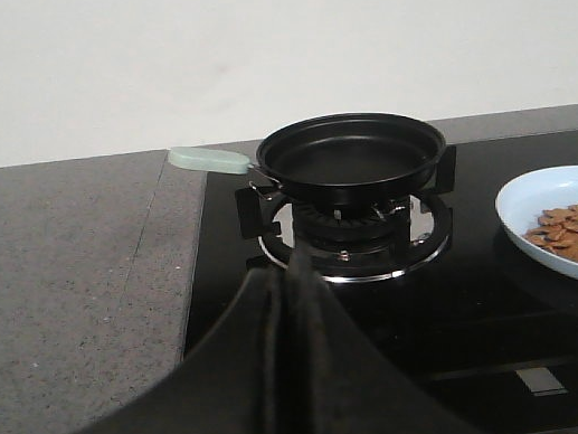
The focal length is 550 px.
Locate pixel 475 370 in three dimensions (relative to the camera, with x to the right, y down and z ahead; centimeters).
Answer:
(12.1, 9.9, 36.3)

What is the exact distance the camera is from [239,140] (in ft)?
2.51

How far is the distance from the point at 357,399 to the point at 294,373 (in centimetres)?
2.5

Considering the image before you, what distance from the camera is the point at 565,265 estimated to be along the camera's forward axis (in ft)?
1.37

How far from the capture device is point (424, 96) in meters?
0.76

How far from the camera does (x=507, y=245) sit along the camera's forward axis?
48.2 cm

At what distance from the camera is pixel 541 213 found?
1.646 ft

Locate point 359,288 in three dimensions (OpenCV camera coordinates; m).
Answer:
(0.057, 0.057, 0.446)

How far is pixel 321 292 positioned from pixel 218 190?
533 millimetres

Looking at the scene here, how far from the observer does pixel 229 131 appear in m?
0.76

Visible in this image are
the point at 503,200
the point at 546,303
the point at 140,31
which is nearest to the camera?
the point at 546,303

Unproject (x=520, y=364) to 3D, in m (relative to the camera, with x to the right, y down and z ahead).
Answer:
(0.150, 0.095, 0.364)

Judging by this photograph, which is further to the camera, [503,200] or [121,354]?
[503,200]

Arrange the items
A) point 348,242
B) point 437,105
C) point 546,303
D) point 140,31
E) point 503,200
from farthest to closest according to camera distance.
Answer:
point 437,105
point 140,31
point 503,200
point 348,242
point 546,303

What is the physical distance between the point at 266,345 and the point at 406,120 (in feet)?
1.54

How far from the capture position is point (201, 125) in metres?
0.75

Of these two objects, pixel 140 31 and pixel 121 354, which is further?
pixel 140 31

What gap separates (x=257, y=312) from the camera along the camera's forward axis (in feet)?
0.32

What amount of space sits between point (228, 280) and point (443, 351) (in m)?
0.19

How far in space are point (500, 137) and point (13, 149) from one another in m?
0.64

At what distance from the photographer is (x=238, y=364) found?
0.259ft

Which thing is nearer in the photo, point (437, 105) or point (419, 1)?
point (419, 1)

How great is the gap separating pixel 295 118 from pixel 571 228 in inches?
15.69
